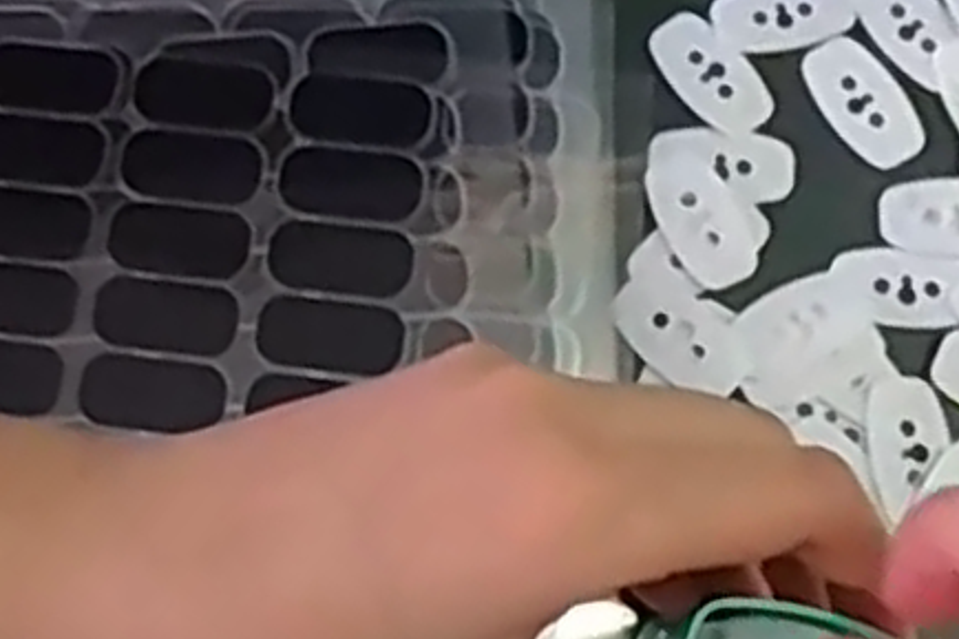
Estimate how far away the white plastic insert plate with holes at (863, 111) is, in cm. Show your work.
Endpoints: (822, 43), (906, 161)
Real size ≈ 3.2 cm
Size in the image = √((906 − 822)² + (161 − 43)²) = 145 px
Focal length ≈ 1380 px
Depth = focal length × real size ÷ size in the image = 1380 × 3.2 ÷ 145 = 30.5 cm
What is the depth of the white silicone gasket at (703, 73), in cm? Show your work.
Endpoints: (661, 24), (761, 126)
Real size ≈ 3.2 cm
Size in the image = √((761 − 661)² + (126 − 24)²) = 143 px
Depth = focal length × real size ÷ size in the image = 1380 × 3.2 ÷ 143 = 30.9 cm
